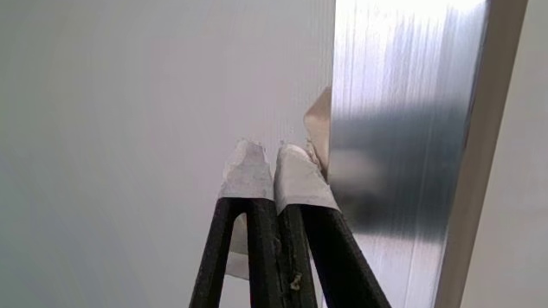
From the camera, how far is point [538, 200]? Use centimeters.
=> Looks like 29.2 cm.
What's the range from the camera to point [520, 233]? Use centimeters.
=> Roughly 30.4 cm from the viewpoint.
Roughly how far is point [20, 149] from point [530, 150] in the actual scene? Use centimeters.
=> They're about 27.8 cm apart.
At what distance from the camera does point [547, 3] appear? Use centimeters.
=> Maybe 25.4 cm.
